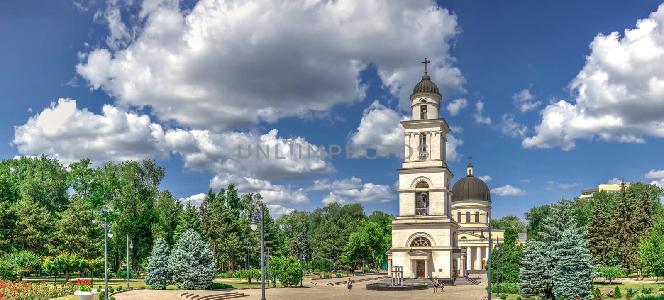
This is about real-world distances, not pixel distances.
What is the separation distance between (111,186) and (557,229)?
51399mm

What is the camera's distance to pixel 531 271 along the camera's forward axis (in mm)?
36188

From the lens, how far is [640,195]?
6831cm

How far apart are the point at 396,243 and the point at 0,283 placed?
37091 millimetres

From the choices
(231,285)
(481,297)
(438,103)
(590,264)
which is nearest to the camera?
(590,264)

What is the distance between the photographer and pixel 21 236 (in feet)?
157

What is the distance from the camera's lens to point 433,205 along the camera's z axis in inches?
2231

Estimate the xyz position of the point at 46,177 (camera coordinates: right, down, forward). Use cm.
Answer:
(-3374, 323, 5969)

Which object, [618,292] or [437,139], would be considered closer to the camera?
[618,292]

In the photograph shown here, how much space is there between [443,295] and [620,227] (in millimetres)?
32687

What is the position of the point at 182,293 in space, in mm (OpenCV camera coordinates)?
(-11561, 11128, 39062)

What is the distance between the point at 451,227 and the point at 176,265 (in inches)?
1183

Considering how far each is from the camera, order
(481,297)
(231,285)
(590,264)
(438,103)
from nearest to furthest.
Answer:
(590,264) < (481,297) < (231,285) < (438,103)

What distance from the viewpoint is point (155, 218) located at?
210ft

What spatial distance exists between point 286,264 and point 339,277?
24038 mm

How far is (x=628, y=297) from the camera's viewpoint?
34.4 metres

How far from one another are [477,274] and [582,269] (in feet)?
152

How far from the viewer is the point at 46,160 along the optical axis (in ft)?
205

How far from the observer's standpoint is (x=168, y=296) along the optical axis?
3753 cm

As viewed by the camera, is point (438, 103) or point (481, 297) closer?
point (481, 297)

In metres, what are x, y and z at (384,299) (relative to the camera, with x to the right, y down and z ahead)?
(4.09, 11.66, 39.34)

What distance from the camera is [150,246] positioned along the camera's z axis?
63.6 metres

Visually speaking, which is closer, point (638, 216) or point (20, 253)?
point (20, 253)
